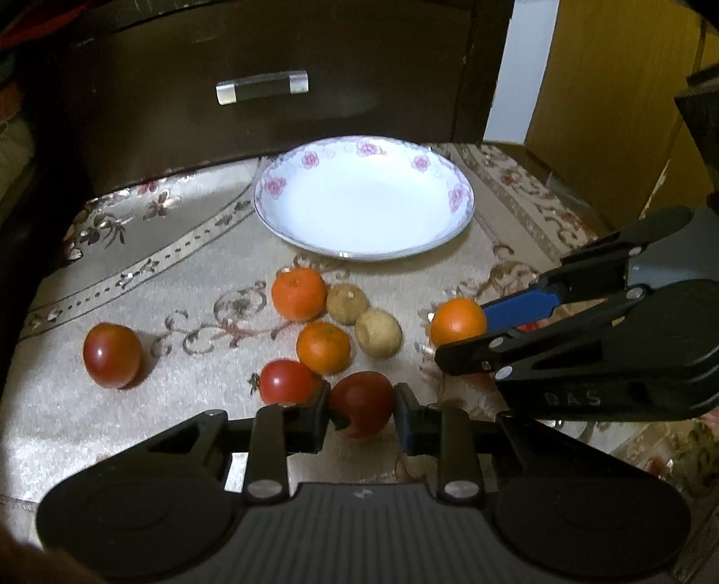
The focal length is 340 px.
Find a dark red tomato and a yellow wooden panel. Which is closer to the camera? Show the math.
Dark red tomato: pixel (362, 400), depth ≈ 13.8 cm
Yellow wooden panel: pixel (607, 90), depth ≈ 48.1 cm
Comparison: 13.8 < 48.1
Closer: dark red tomato
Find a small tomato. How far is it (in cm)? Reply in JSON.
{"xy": [286, 382], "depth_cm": 16.2}
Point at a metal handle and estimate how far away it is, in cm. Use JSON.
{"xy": [262, 86], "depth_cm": 25.5}
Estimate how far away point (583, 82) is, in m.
0.537
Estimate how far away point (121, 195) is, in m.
0.288
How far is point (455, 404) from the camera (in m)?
0.181
